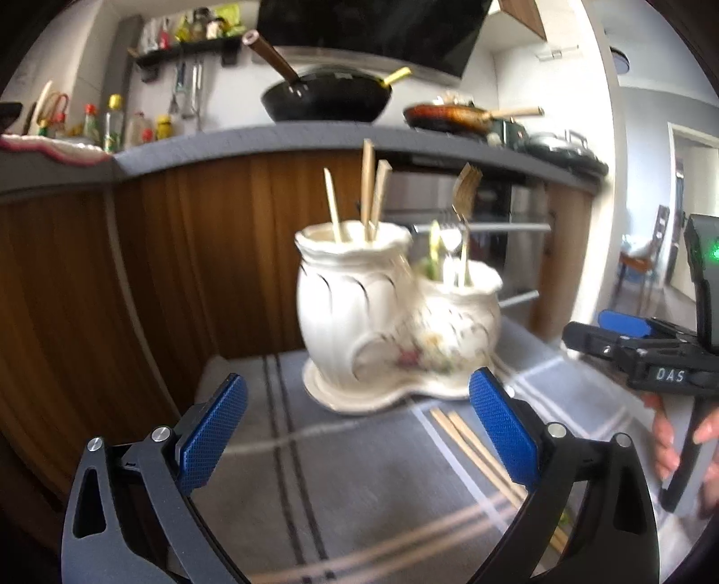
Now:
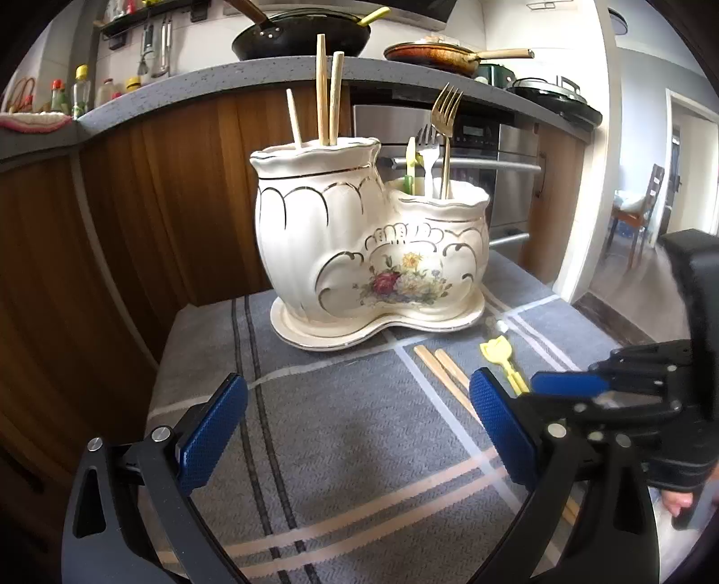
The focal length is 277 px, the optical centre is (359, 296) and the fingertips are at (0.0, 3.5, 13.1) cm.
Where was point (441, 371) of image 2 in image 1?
[454, 431]
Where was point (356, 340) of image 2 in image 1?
[382, 405]
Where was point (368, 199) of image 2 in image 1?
[400, 288]
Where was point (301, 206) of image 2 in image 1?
[345, 295]
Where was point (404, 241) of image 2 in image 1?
[428, 322]
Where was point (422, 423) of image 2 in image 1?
[436, 475]
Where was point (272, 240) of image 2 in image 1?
[316, 320]
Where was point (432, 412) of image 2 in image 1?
[445, 465]
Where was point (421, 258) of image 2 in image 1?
[442, 337]
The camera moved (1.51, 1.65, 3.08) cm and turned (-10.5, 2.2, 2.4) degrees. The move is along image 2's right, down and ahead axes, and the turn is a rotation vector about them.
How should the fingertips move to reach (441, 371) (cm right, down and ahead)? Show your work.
In image 1: (454, 431)
Lens distortion: too large to triangulate
Estimated depth ≈ 19.6 cm
Right of the camera ≈ 6.1 cm
Down from the camera ≈ 5.6 cm
Offset = (right, down, depth) − fingertips = (6.1, 5.6, 19.6) − (0.0, 3.5, 13.1) = (6.1, 2.1, 6.5) cm
Would the fingertips close on that exact spot? no
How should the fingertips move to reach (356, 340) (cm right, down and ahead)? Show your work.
In image 1: (382, 405)
Lens distortion: too large to triangulate
Estimated depth ≈ 19.9 cm
Right of the camera = (x − centre x) × depth ÷ focal length = (356 − 359) × 19.9 ÷ 277 = -0.2 cm
Down from the camera = (y − centre y) × depth ÷ focal length = (340 − 296) × 19.9 ÷ 277 = 3.2 cm
Offset = (right, down, depth) − fingertips = (-0.2, 3.2, 19.9) − (0.0, 3.5, 13.1) = (-0.2, -0.3, 6.8) cm
Would the fingertips close on that exact spot? no
